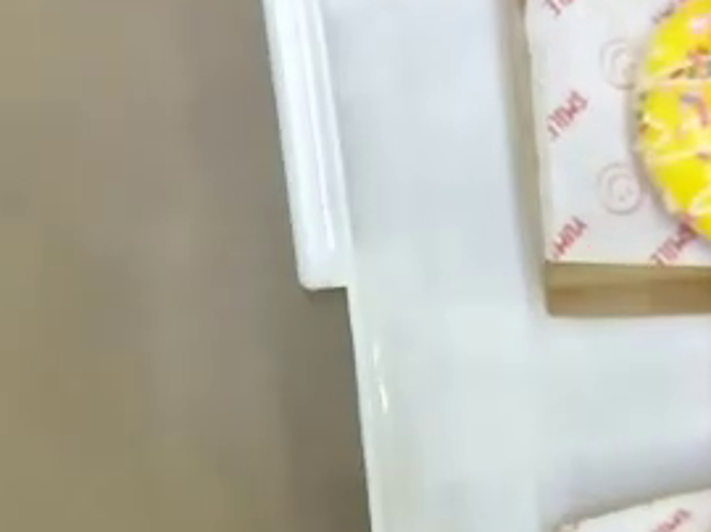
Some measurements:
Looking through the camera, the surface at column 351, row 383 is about 13.5 in away.
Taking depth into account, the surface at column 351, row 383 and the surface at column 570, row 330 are 3.2 in apart.
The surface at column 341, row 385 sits 13.5 in from the camera.
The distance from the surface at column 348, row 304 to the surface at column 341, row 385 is 1.5 in.
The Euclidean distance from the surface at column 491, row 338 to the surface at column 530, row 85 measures 3.6 in.
